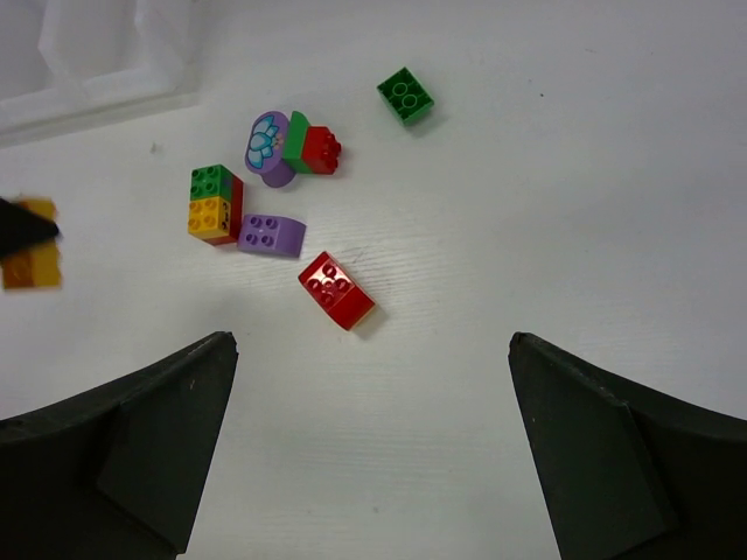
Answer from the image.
**Question:** If the image were rotated by 180 degrees, would the green brick at pixel (409, 99) lie to the left or right of the curved purple brick at pixel (263, 158)?
**Answer:** Left.

**Question:** To get the small purple brick at pixel (265, 233) closer to the gripper, should someone slide it right or left in the camera image?
**Answer:** Right.

**Question:** Were the green brick at pixel (409, 99) swapped with the curved purple brick at pixel (263, 158), would the green brick at pixel (409, 99) move toward the right side of the frame?
**Answer:** No.

